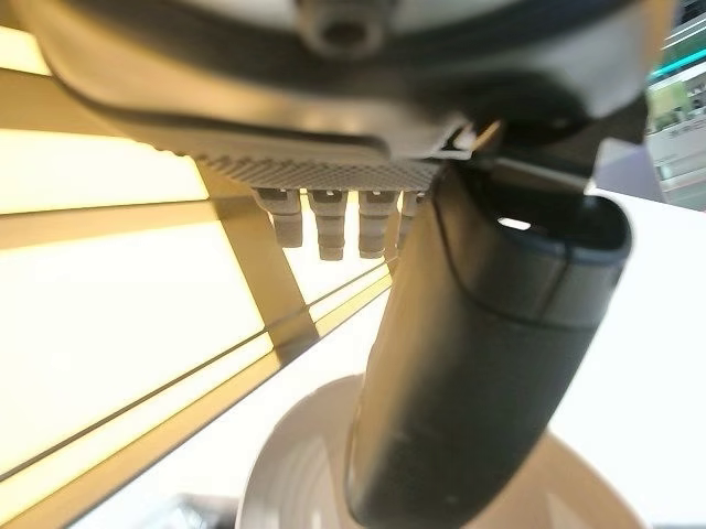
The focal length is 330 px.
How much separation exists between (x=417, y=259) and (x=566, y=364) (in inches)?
1.19

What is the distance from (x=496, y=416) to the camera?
0.061 metres

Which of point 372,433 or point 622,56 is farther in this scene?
point 372,433

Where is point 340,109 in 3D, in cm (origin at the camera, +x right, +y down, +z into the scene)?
(-0.4, -2.6, 5.1)

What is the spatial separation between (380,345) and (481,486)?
0.036m

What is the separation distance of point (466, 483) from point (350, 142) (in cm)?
7.3

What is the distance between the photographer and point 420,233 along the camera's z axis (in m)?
0.062

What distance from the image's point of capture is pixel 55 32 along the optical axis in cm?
4.3

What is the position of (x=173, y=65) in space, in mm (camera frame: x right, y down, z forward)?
(-26, -29, 45)

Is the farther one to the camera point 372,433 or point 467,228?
point 372,433

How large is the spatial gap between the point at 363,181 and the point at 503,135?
0.032 metres

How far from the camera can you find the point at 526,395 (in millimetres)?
58

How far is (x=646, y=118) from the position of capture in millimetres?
53

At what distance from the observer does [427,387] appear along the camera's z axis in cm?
6.3

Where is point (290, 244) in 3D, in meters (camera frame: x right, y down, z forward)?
(-0.034, -0.015, 0.146)

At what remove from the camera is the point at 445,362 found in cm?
5.9

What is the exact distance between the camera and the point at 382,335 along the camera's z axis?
3.01 inches

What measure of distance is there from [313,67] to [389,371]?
0.185ft

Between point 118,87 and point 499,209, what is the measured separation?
0.062 metres

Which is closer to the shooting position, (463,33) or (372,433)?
(463,33)

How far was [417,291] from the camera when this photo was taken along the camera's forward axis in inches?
2.43
